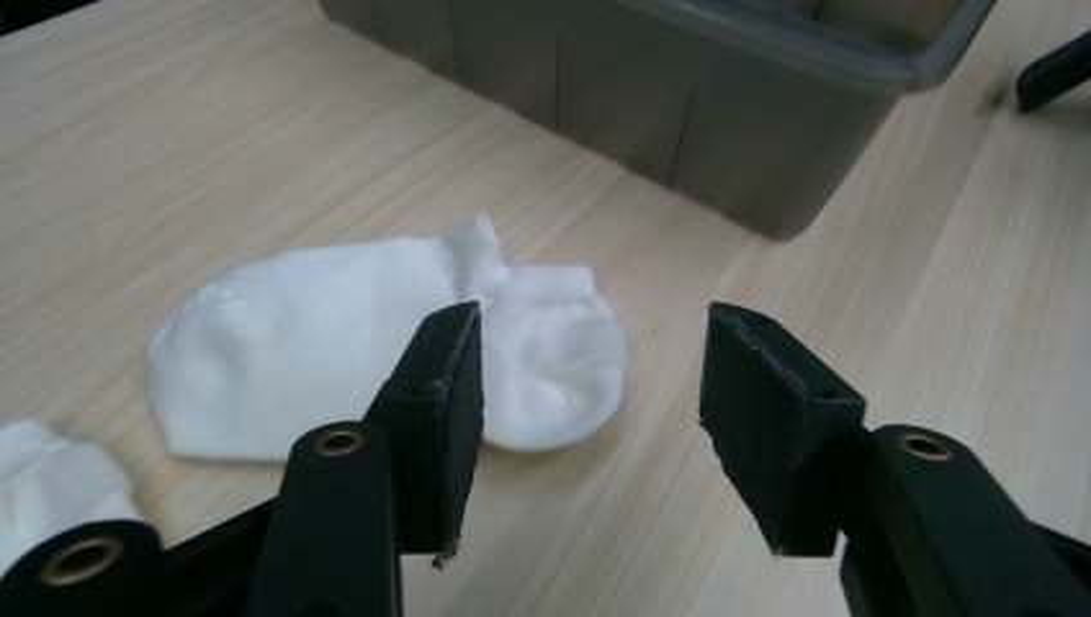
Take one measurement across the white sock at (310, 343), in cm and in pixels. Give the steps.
Actual span: about 11.6 cm
Edges: (153, 404), (508, 268)
Span in pixels = sqrt((508 - 153)^2 + (404 - 268)^2) = 380 px
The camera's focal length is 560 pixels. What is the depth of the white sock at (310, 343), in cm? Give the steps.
Distance = focal length * actual span / span in pixels = 560 * 11.6 / 380 = 17.1 cm
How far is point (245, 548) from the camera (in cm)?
6.2
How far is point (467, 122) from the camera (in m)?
0.255
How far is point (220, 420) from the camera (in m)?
0.161
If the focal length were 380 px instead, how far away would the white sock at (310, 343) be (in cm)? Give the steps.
Distance = focal length * actual span / span in pixels = 380 * 11.6 / 380 = 11.6 cm
